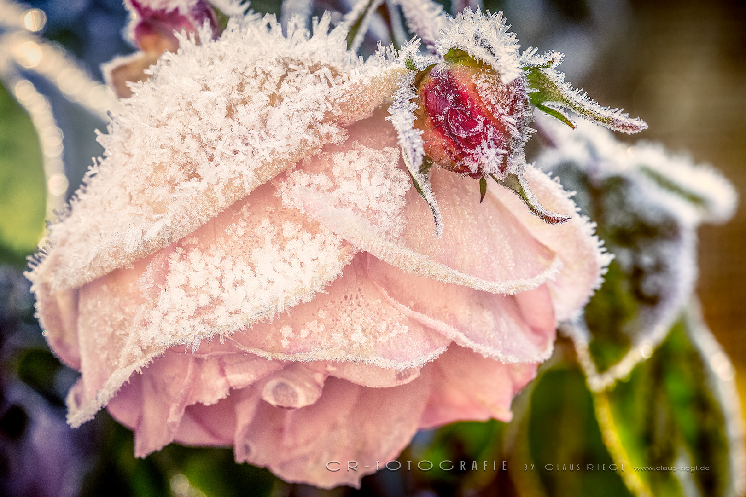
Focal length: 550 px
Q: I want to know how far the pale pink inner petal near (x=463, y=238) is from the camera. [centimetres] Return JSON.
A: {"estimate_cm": 7.3}
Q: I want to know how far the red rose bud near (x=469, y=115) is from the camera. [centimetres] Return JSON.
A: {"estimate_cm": 6.5}
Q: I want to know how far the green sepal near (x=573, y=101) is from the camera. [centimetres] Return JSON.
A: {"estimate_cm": 6.5}
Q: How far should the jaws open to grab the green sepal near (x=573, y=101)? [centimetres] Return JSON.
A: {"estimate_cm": 0.4}
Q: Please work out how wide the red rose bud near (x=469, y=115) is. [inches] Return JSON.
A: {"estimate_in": 0.5}
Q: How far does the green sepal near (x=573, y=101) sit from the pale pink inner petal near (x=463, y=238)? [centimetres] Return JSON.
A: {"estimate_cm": 2.2}
